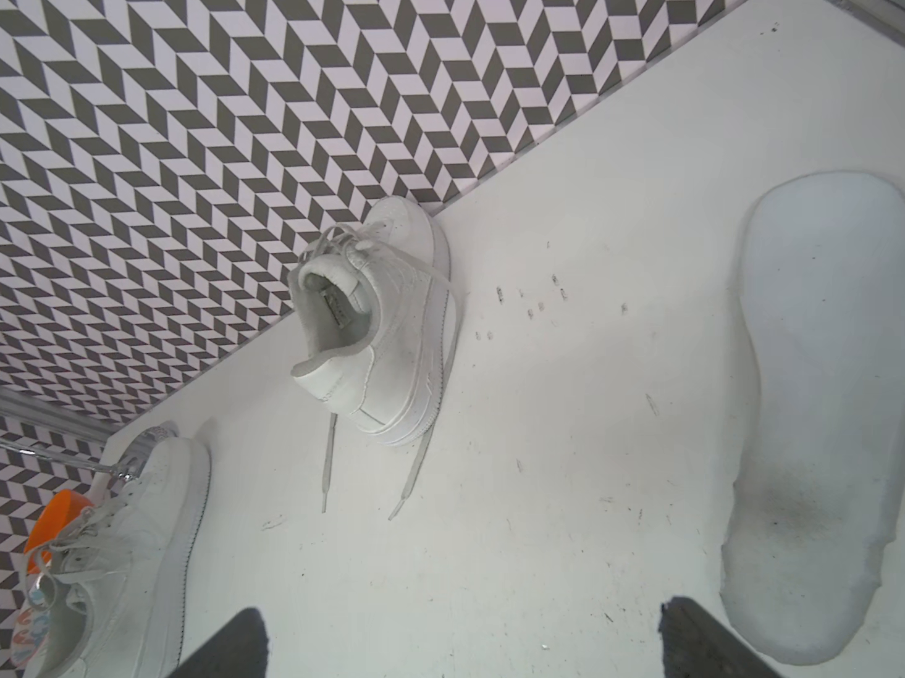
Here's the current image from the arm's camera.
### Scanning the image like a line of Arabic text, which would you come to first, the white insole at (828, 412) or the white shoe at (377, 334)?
the white insole

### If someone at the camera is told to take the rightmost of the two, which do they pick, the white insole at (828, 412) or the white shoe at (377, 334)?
the white insole

